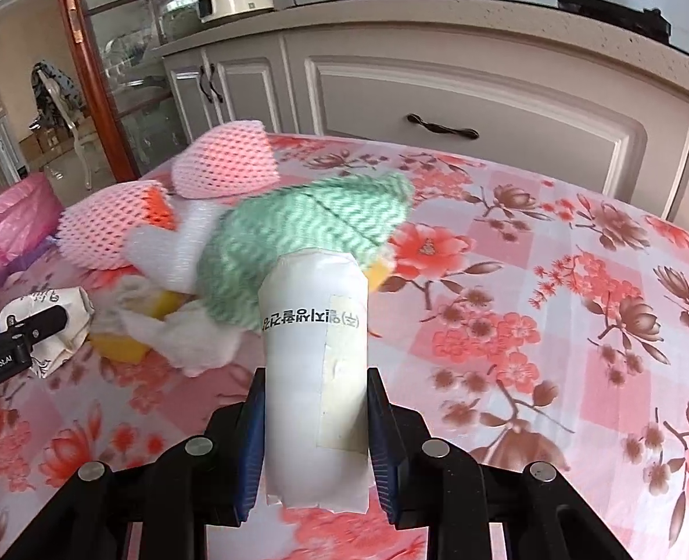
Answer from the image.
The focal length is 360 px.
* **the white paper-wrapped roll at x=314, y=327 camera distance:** 11.1 centimeters
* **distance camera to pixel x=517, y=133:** 43.1 centimeters
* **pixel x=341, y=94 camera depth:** 62.1 centimeters
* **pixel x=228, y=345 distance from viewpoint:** 20.0 centimeters
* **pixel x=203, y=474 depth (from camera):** 6.7 centimeters
